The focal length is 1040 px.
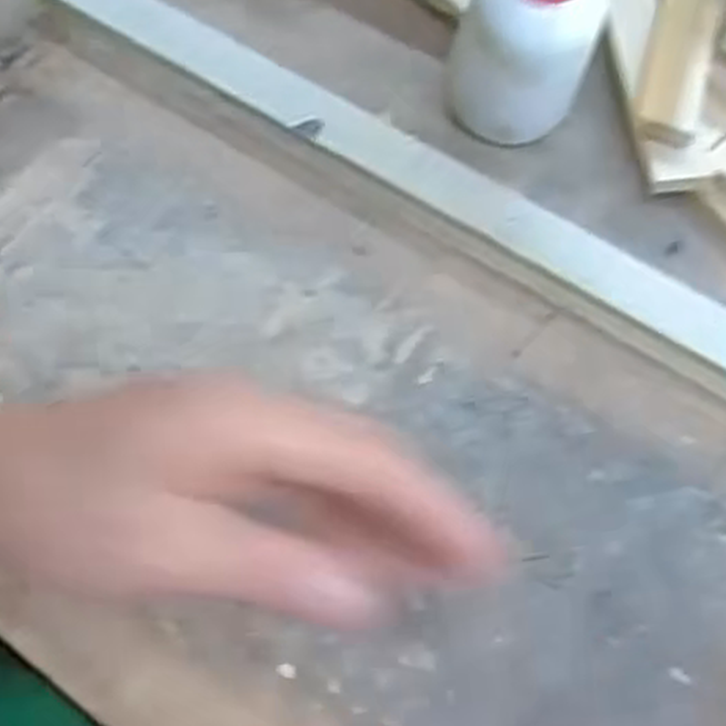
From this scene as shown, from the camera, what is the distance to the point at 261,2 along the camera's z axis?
0.565 meters

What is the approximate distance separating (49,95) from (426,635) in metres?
0.330

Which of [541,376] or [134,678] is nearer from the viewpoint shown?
[134,678]

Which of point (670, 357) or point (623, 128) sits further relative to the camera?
point (623, 128)

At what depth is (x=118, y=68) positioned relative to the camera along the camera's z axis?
537 millimetres

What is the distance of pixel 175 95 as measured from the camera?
0.527m

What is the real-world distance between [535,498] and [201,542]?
19.9 centimetres

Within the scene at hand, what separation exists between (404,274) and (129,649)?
0.205m

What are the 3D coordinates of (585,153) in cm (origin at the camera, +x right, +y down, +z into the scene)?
(10.7, -10.0, 51.3)

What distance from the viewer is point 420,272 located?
479 mm

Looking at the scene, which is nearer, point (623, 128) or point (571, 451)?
point (571, 451)

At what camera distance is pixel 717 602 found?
405mm

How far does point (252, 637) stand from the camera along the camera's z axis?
0.395 m

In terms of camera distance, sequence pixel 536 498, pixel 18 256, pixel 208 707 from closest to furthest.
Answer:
pixel 208 707, pixel 536 498, pixel 18 256

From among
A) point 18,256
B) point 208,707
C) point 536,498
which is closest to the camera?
point 208,707

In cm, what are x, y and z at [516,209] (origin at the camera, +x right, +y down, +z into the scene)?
(7.0, -6.9, 48.5)

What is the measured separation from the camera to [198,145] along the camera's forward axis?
0.514m

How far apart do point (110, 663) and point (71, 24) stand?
1.086ft

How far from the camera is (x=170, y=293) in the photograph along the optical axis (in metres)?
0.476

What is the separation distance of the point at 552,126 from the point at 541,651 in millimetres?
257

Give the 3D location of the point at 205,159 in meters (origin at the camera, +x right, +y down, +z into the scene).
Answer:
(-0.076, -0.097, 0.509)

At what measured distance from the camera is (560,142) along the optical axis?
521 mm

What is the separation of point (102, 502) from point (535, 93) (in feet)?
0.970
